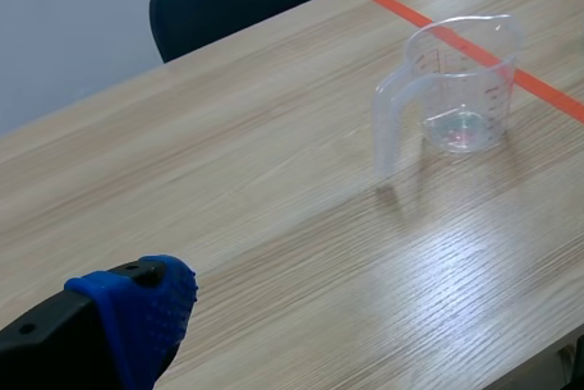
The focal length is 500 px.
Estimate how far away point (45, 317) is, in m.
0.08
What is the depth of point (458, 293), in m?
0.35
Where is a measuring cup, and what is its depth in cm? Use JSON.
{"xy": [461, 93], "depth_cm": 38.7}
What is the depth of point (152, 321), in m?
0.10
